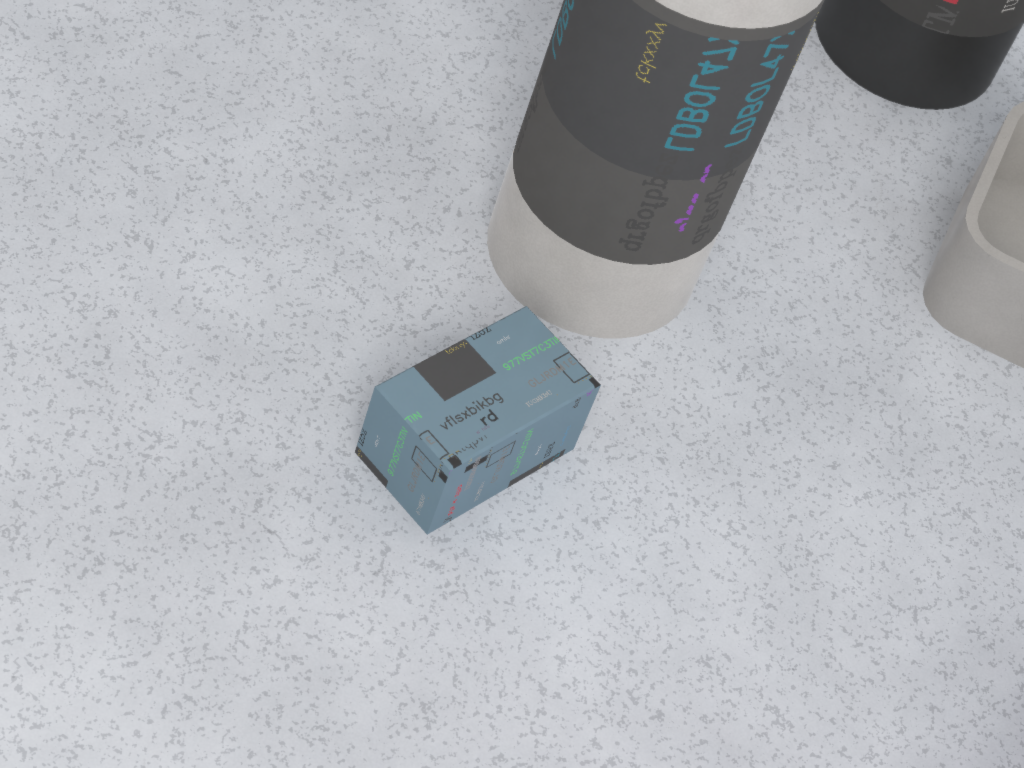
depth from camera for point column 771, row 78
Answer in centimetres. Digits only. 74.4
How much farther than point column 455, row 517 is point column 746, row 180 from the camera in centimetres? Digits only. 12.5
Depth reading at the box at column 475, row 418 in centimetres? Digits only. 74.9
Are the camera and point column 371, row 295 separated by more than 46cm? Yes.
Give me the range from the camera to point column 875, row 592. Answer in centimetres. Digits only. 79.1
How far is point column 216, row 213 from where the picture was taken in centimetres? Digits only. 82.5
